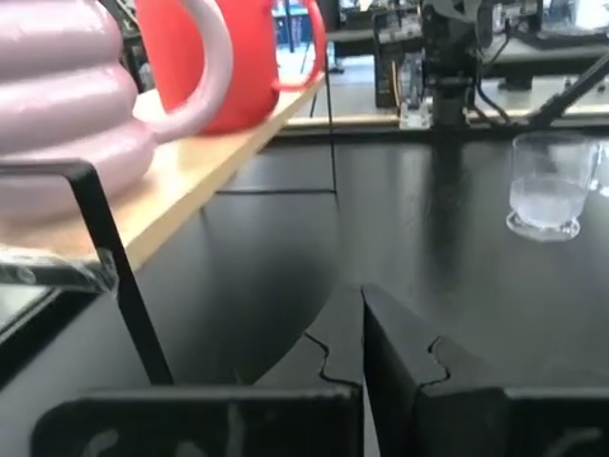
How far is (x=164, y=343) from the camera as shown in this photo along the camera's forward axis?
0.323m

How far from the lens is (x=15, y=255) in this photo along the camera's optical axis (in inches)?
6.02

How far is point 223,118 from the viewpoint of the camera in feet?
0.898

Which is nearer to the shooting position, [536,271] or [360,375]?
[360,375]

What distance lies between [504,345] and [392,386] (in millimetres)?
240

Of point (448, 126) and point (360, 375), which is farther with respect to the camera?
point (448, 126)

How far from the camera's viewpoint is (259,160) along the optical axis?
2.234 ft

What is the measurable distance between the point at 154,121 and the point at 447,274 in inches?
10.34

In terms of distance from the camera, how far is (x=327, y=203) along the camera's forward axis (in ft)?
1.666

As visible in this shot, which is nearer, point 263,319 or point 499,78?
point 263,319

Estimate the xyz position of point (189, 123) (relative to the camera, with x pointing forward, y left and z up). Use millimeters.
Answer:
(215, 59, 54)

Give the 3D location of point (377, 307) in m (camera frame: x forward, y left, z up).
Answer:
(0.088, -0.016, -0.017)

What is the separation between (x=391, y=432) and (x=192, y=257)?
0.384m

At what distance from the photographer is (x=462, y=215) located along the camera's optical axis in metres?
0.440

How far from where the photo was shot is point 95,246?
13.8 centimetres

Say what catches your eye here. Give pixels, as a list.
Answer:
- glass cup (555, 191)

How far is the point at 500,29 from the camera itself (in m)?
0.464

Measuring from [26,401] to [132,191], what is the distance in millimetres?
195
